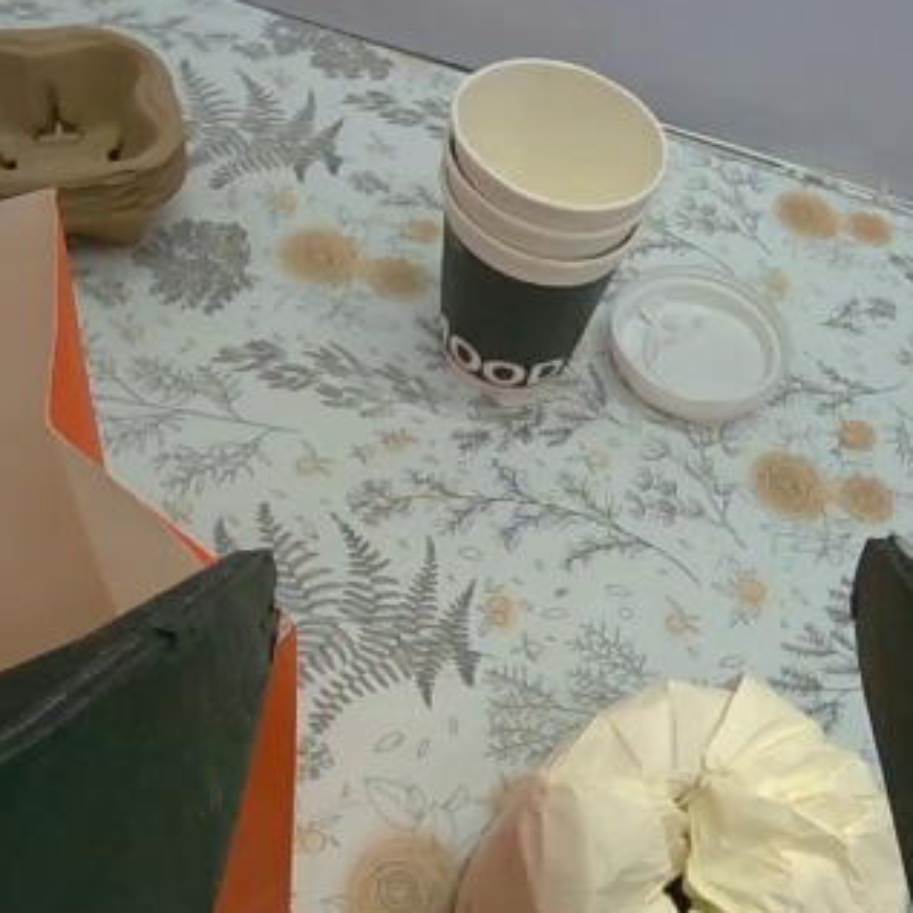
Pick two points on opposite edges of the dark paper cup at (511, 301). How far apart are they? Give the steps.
Physical size ≈ 6.8 cm
Endpoints: (441, 285), (590, 321)
Size in the image = sqrt((590 - 441)^2 + (321 - 285)^2) = 153 px
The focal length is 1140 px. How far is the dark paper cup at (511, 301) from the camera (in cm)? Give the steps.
Distance from the camera = focal length * physical size / size in the image = 1140 * 6.8 / 153 = 50.7 cm
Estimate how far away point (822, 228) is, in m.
0.678
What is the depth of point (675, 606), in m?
0.503
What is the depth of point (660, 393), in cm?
55.9
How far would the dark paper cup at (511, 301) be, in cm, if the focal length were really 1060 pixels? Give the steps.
Distance from the camera = focal length * physical size / size in the image = 1060 * 6.8 / 153 = 47.1 cm
